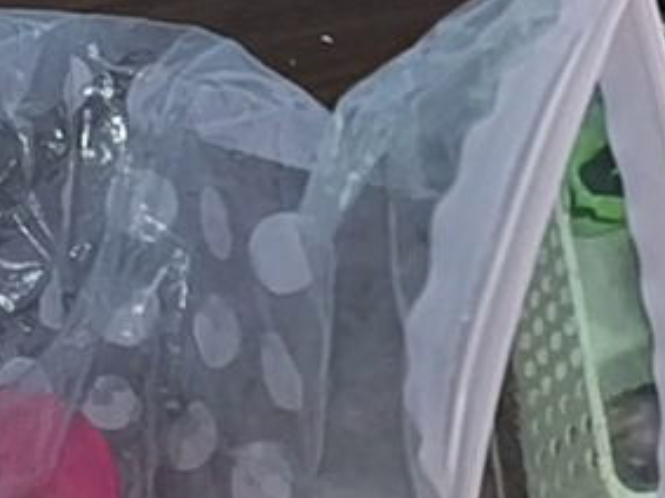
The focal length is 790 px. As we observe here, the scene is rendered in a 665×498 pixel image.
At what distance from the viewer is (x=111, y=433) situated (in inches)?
11.43

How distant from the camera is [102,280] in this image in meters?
0.32

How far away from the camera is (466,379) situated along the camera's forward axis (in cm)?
9.2

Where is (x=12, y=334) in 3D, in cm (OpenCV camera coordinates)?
(-12.9, 3.5, 30.1)

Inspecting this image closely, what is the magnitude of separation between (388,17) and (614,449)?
1.056ft

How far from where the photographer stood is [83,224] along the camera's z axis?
0.33 metres

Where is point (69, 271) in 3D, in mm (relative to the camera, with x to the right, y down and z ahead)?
(-109, 10, 316)

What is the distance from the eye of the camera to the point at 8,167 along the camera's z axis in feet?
1.10

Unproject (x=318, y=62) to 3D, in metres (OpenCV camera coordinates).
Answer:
(-0.009, -0.111, 0.463)

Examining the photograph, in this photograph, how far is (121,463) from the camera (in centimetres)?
28.6

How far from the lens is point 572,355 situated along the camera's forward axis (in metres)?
0.32

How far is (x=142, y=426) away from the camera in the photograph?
296mm

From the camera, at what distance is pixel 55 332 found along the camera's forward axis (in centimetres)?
30.4
